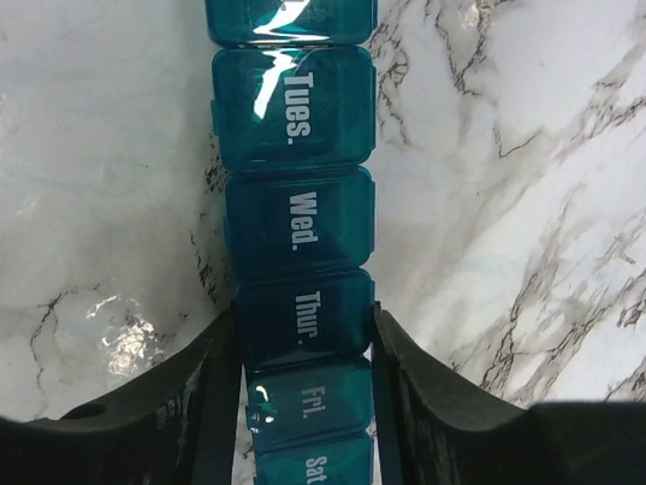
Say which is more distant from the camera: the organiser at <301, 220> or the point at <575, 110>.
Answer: point at <575, 110>
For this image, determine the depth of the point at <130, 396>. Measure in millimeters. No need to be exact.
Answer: 82
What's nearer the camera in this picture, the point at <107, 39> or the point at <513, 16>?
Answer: point at <107, 39>
